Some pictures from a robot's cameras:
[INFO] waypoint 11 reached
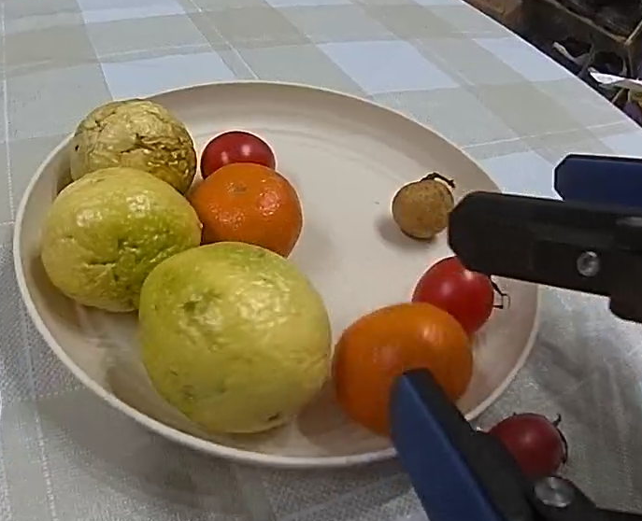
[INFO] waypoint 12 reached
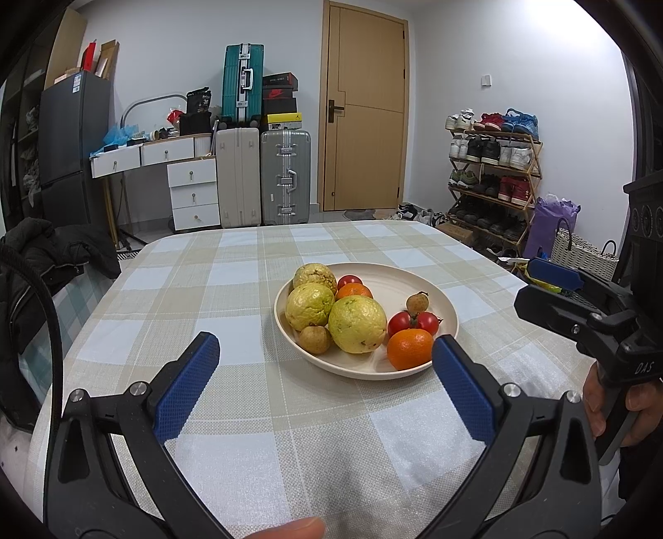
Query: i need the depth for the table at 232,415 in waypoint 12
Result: Approximately 17.1 cm.
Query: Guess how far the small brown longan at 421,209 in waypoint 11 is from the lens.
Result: Approximately 23.6 cm.
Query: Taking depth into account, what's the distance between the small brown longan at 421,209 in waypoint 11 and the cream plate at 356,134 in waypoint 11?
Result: Approximately 6.5 cm.
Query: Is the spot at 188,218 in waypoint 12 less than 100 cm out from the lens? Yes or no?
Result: No.
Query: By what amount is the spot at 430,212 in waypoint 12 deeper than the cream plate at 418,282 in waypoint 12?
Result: Approximately 220.8 cm.
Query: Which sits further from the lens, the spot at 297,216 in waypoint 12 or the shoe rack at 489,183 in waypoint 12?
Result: The spot at 297,216 in waypoint 12.
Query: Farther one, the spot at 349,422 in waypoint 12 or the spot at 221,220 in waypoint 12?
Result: The spot at 221,220 in waypoint 12.
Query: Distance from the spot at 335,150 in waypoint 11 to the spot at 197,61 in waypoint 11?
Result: Approximately 13.1 cm.
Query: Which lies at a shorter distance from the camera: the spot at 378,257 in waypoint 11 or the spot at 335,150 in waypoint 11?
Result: The spot at 378,257 in waypoint 11.
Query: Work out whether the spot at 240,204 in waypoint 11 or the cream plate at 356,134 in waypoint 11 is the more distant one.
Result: The cream plate at 356,134 in waypoint 11.
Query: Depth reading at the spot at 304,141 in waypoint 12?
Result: Approximately 178.0 cm.
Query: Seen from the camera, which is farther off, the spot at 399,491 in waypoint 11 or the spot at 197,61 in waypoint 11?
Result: The spot at 197,61 in waypoint 11.
